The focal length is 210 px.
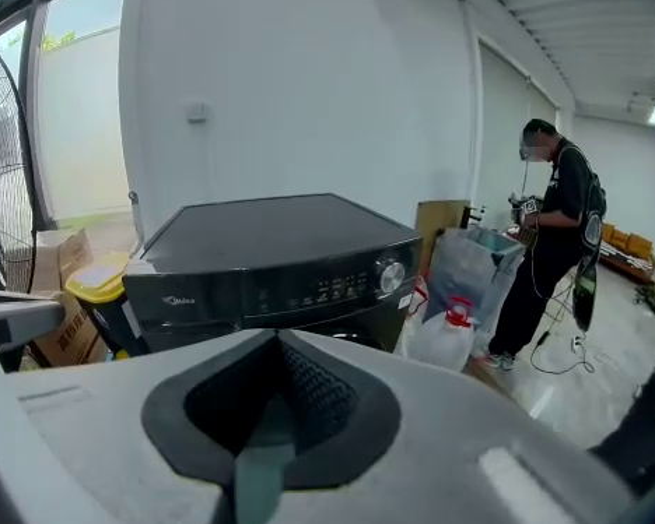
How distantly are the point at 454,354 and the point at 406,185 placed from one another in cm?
98.2

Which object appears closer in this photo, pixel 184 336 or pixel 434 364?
pixel 184 336

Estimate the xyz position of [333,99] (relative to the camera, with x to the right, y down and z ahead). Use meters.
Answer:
(0.066, -0.796, 0.869)

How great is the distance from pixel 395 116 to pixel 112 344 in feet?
6.651

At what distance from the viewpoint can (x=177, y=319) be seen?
0.303 meters

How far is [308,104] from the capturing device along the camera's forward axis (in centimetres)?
83.2

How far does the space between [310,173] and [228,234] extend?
28.11 inches

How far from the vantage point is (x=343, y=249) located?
14.75 inches

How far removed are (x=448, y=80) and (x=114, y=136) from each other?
7.155ft

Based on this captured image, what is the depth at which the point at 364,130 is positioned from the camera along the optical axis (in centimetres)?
101.2

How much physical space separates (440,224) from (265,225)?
1484mm

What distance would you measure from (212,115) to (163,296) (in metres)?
0.844

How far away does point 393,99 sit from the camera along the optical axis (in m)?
0.995

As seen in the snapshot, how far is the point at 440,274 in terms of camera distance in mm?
1599

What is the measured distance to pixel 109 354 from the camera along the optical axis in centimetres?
79.1

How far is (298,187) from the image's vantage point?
3.328 ft

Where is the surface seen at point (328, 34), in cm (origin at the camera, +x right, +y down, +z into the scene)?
(7.2, -110.2, 68.8)

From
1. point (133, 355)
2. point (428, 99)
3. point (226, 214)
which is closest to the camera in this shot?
point (226, 214)

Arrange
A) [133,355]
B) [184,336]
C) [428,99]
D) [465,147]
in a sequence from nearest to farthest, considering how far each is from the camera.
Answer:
[184,336], [133,355], [428,99], [465,147]

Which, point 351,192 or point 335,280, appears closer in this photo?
point 335,280

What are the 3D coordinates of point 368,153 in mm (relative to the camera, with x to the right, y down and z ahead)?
(250, -594, 1085)

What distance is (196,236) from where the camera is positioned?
0.399 metres

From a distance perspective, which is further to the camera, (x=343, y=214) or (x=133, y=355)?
(x=133, y=355)
